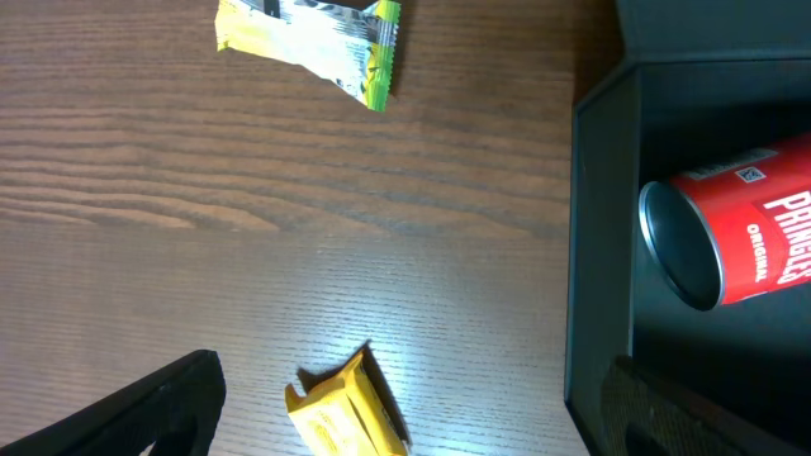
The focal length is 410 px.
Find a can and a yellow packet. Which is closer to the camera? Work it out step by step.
Can: at (725, 215), depth ≈ 17.3 cm
Yellow packet: at (338, 417), depth ≈ 24.5 cm
Depths: 17.3 < 24.5
Closer: can
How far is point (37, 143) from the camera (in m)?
0.287
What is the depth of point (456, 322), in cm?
26.0
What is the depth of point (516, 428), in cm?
26.0
